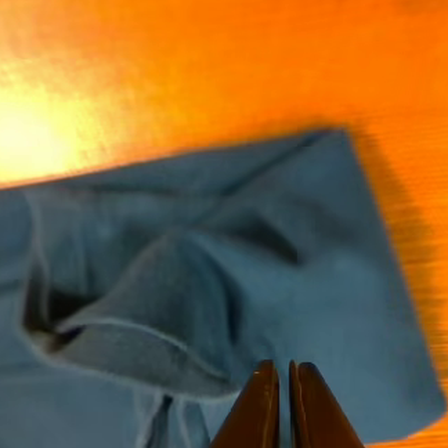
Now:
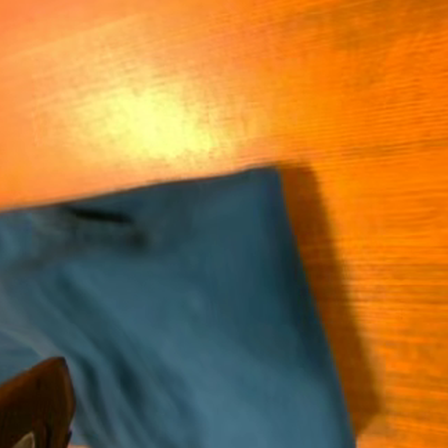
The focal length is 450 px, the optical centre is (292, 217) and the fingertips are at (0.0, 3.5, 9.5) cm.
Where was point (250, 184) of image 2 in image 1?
[328, 145]
